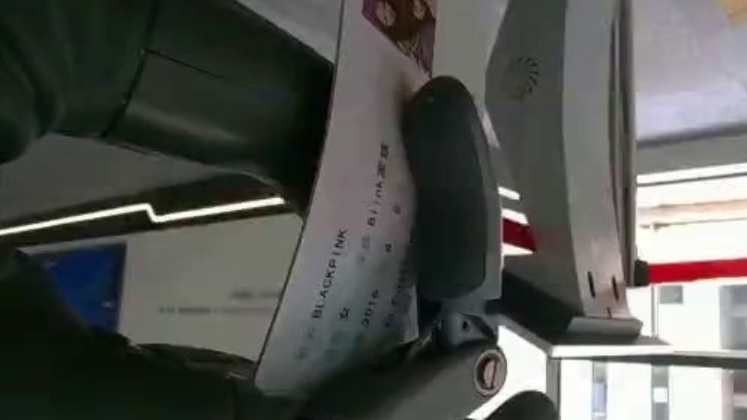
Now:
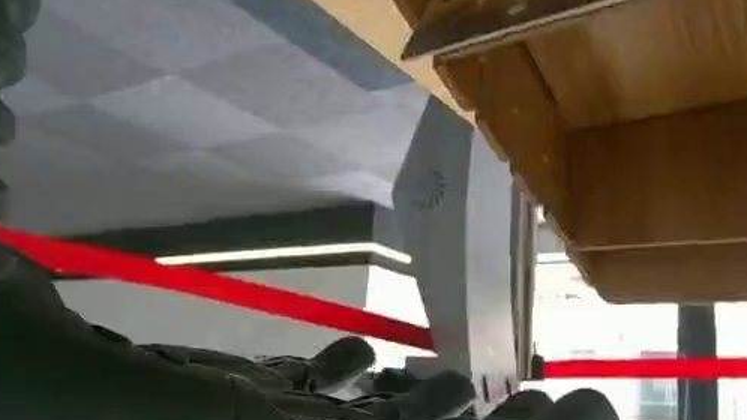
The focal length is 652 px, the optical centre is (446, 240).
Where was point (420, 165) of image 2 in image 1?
[512, 55]
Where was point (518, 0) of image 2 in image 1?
out of view
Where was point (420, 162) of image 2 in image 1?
[512, 52]
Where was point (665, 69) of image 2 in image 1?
out of view
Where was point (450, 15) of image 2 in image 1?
out of view
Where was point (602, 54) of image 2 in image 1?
out of view
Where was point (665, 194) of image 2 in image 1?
out of view
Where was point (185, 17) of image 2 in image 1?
out of view
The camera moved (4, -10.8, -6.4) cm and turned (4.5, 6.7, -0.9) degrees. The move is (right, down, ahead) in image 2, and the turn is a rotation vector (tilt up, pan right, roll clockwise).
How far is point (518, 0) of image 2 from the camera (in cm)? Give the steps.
Same point in image 1: out of view, so can't triangulate
Estimated depth ≈ 12.7 cm
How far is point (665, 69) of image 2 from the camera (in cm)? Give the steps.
Same point in image 1: out of view, so can't triangulate
Estimated depth ≈ 23.4 cm
